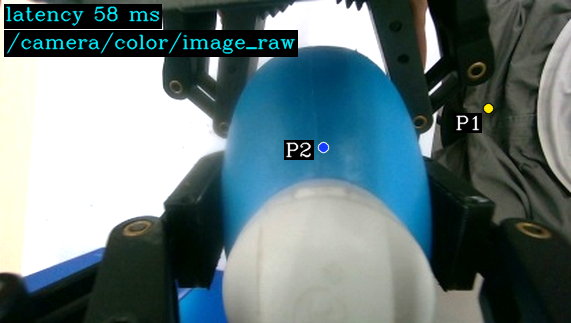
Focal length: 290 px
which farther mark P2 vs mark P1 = mark P1
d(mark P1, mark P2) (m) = 0.48
